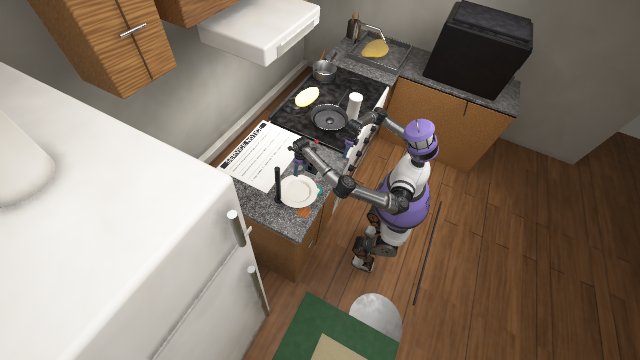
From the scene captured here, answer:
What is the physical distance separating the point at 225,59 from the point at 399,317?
9.208 feet

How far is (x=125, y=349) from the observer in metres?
0.623

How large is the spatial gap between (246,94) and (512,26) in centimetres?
265.6

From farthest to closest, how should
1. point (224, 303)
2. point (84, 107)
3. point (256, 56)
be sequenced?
point (256, 56) > point (224, 303) > point (84, 107)

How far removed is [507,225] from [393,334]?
5.643 feet

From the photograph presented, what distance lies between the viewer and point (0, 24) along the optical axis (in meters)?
1.224

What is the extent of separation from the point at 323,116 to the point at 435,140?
1065 millimetres

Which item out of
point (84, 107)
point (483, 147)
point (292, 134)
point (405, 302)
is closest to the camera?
point (84, 107)

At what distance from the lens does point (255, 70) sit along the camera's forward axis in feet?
10.373

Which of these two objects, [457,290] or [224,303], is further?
[457,290]

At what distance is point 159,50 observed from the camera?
1351mm

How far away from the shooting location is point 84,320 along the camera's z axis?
51.6 centimetres

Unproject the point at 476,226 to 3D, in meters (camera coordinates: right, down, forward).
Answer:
(1.615, 0.480, 2.806)

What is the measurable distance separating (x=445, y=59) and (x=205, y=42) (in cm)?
204.1

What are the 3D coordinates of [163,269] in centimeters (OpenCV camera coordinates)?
(-36.1, 20.6, 62.6)

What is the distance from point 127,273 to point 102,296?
55mm

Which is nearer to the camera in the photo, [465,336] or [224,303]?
[224,303]

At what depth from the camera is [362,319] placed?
219.2 centimetres

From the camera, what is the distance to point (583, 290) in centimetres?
251.0

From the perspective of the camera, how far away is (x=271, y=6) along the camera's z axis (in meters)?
1.802

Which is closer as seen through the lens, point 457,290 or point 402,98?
point 457,290

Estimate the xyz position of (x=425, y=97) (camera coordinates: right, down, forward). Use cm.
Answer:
(107.8, -84.3, 277.8)

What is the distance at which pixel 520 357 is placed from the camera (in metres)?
2.139
